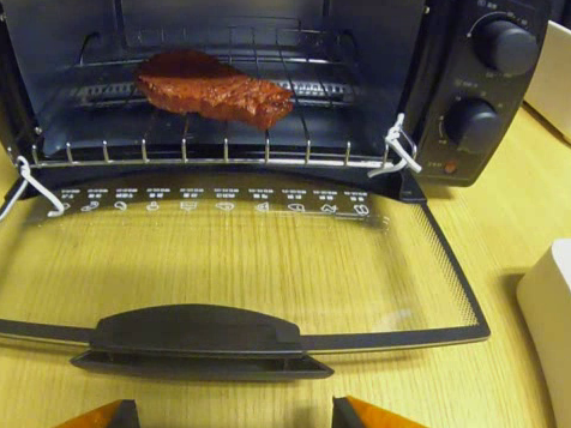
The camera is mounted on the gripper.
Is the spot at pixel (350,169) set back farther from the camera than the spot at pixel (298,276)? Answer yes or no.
Yes.
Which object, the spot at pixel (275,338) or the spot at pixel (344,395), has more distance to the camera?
The spot at pixel (344,395).
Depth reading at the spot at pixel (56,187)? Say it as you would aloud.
Two hundred twenty-seven millimetres.
